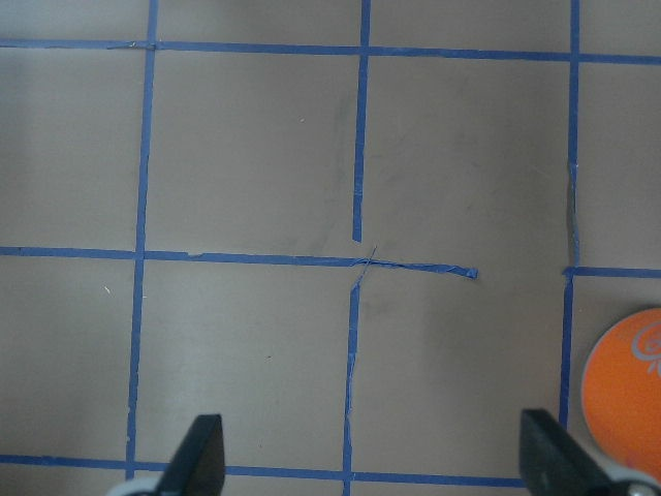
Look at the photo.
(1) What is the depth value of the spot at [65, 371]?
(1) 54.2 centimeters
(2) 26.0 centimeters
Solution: 1
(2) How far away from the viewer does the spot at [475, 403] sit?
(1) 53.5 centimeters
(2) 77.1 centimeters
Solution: 1
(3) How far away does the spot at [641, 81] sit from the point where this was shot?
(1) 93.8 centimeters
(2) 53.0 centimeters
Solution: 2
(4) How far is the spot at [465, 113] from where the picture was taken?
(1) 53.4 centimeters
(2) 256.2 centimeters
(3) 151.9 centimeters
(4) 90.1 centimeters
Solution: 1
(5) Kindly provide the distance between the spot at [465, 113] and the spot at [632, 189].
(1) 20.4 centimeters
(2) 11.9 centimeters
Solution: 1
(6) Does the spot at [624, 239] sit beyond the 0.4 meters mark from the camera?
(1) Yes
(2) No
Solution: 1
